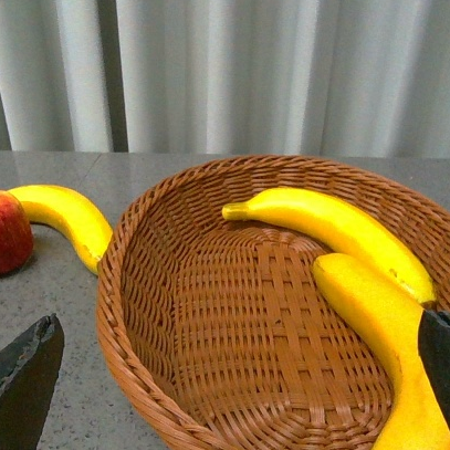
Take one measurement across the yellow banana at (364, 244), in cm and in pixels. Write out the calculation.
True span ≈ 15.9 cm
Edges: (255, 197), (425, 270)
Span in pixels = √((425 - 255)² + (270 - 197)²) = 185 px
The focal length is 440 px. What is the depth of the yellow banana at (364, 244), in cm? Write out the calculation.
Depth = focal length · true span / span in pixels = 440 · 15.9 / 185 = 37.8 cm
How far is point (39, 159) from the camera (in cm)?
61.2
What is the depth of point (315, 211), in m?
0.386
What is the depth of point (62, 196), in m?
0.425
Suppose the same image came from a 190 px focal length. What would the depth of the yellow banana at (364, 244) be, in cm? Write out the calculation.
Depth = focal length · true span / span in pixels = 190 · 15.9 / 185 = 16.3 cm
